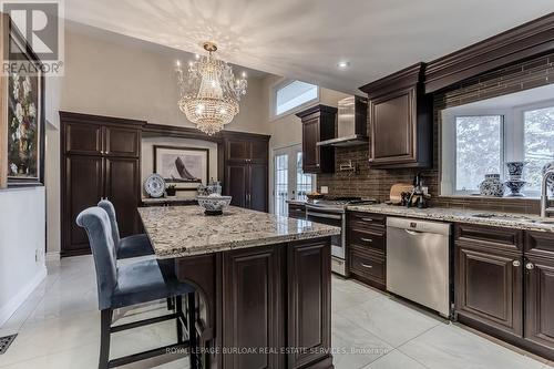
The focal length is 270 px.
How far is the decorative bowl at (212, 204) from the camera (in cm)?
242.8
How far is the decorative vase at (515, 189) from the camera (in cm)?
252.1
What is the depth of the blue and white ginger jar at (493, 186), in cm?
265.6
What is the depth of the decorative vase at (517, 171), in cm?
250.8
